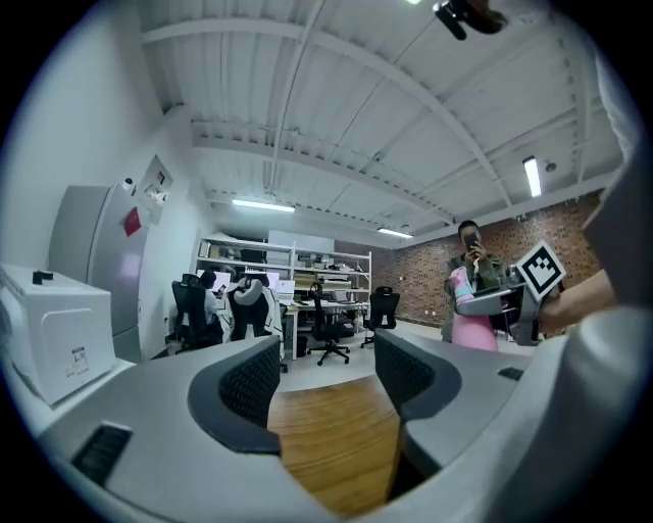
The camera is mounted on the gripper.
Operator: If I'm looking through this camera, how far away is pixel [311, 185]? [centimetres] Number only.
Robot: 272.4
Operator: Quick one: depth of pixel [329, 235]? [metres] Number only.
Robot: 4.206
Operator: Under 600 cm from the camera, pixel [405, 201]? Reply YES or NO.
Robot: YES
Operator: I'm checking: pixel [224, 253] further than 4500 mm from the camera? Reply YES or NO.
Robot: NO
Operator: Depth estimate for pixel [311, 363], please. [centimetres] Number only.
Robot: 189.1
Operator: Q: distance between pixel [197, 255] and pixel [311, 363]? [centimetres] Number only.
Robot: 274.8
